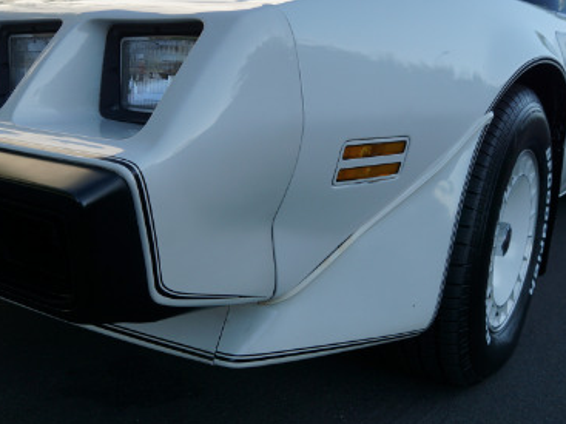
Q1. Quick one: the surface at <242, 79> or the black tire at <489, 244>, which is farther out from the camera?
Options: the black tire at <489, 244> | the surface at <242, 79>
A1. the black tire at <489, 244>

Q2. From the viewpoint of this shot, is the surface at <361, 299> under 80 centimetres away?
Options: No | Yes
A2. No

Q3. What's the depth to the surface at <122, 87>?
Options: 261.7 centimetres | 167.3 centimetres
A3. 167.3 centimetres

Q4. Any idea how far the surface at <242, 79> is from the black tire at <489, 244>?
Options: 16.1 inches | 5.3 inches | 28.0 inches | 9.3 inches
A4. 28.0 inches

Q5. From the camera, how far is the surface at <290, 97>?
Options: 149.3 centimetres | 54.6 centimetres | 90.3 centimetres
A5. 149.3 centimetres

